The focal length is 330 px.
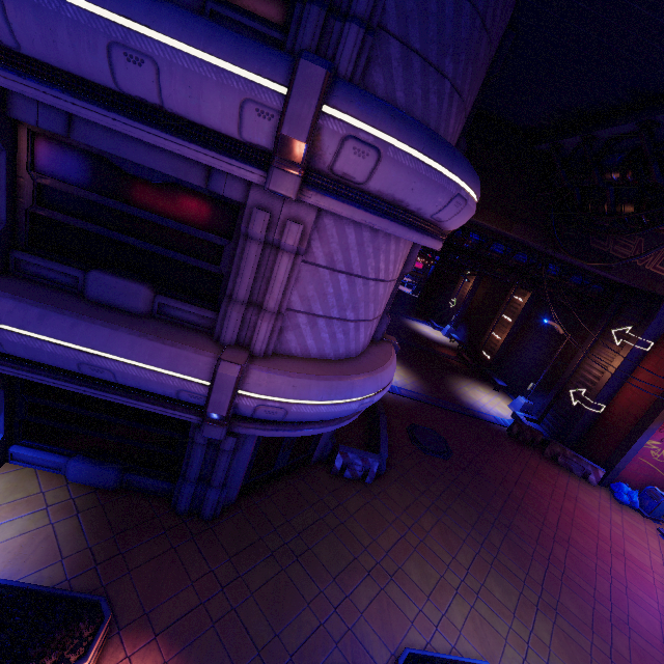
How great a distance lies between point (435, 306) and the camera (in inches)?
1635

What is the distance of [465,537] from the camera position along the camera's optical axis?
10461mm

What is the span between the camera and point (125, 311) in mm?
6301

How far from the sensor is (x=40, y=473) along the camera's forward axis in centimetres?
775

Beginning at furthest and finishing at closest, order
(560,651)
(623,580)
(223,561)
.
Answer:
(623,580), (560,651), (223,561)

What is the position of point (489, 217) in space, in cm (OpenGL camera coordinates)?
(636, 464, -1343)

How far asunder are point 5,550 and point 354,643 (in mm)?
7037

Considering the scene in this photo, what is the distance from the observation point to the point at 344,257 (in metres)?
6.47

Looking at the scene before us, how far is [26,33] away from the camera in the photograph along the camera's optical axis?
4160 mm

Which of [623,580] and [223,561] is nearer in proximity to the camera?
[223,561]

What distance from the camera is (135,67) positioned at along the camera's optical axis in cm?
427

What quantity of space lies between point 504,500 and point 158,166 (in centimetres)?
1524

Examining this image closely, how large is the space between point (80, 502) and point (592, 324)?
24753 millimetres

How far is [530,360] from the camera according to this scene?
2345cm

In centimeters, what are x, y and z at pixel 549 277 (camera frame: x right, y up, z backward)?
(1225, 307, -1872)

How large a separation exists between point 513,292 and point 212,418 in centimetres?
2655

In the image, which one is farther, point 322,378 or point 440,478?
point 440,478

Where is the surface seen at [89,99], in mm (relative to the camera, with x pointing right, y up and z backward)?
(-3398, 3267, -4656)

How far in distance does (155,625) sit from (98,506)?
290cm

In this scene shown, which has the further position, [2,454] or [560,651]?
[560,651]

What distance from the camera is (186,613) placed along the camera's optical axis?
6348mm

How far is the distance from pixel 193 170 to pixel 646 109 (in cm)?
1093

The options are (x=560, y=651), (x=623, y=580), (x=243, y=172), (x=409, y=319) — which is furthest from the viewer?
(x=409, y=319)
